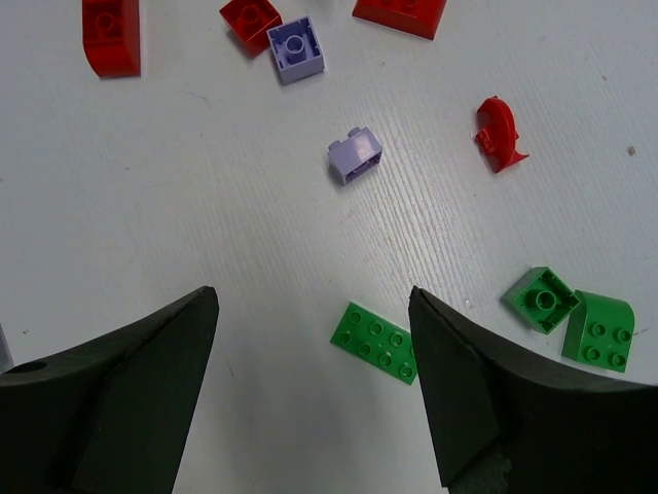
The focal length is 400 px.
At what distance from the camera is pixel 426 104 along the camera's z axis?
29.2 centimetres

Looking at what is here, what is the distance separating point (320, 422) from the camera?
28.7 centimetres

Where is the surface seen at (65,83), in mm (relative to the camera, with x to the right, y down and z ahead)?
(-206, -132, 310)

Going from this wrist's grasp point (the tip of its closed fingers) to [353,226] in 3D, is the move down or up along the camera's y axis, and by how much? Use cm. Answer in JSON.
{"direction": "up", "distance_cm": 3.5}

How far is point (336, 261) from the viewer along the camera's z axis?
29.1 cm

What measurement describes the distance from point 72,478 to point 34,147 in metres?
0.325

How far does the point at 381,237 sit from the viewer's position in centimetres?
29.0

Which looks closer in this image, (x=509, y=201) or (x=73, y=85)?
(x=509, y=201)

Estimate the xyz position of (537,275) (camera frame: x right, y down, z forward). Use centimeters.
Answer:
(13.6, 1.4, 26.2)

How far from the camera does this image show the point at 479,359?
0.084 meters

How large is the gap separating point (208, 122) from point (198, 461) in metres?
0.250

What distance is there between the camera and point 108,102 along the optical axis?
30.7cm

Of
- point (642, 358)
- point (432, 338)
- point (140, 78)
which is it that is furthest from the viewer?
point (140, 78)

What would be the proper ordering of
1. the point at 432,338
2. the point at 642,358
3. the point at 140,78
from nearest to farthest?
the point at 432,338, the point at 642,358, the point at 140,78

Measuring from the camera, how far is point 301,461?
286 millimetres

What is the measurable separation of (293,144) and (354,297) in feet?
0.396

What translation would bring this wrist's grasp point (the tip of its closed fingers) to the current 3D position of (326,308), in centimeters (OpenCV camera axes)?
(0.4, 2.3, 14.1)

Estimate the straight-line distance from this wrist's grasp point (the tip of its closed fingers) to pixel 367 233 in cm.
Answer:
14.9

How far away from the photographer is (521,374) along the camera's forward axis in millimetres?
74

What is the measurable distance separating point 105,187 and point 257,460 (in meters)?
0.232

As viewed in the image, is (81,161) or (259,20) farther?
(81,161)

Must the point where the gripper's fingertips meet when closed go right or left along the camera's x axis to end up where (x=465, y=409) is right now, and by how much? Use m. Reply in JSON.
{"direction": "right", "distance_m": 0.037}

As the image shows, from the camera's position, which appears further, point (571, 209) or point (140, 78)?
point (140, 78)

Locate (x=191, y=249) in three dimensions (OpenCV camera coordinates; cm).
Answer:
(-10.2, -0.3, 29.8)

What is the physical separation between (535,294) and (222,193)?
0.228m

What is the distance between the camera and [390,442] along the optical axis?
283mm

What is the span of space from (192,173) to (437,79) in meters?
0.193
